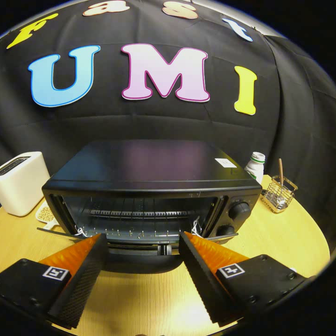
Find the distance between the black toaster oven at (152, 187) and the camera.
18.6 centimeters
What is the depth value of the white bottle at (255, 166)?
35.4 centimeters
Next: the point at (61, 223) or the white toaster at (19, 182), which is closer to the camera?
the point at (61, 223)
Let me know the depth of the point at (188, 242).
12.2 centimeters
